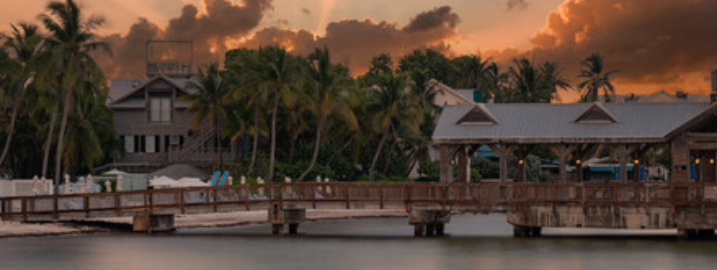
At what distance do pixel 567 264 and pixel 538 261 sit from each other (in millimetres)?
1569

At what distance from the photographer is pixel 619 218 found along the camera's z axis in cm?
5383

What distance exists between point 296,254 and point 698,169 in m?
22.0

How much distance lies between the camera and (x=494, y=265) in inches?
1845

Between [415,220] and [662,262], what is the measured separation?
50.9ft

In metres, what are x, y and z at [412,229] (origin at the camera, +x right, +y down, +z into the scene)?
(2.95, 5.19, 71.20)

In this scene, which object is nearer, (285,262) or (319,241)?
(285,262)

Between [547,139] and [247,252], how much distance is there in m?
15.6

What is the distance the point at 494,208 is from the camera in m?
57.1

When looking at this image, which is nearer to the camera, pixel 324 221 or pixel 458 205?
pixel 458 205

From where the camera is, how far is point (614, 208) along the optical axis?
5389 cm

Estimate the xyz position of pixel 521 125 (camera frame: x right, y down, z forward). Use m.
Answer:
(7.74, -0.46, 61.48)

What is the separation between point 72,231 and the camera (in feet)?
203

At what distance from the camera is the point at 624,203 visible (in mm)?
53727

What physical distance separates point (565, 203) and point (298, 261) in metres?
12.4

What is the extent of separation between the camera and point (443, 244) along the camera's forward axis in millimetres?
56873

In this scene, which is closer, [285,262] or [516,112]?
[285,262]

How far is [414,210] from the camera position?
196 ft

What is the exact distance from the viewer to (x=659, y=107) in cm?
6112

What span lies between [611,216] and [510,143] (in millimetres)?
8424

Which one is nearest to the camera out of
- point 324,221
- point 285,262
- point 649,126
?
point 285,262

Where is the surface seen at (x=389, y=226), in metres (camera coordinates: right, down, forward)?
(1.80, 5.29, 75.28)

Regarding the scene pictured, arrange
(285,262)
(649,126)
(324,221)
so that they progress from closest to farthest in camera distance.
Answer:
(285,262)
(649,126)
(324,221)
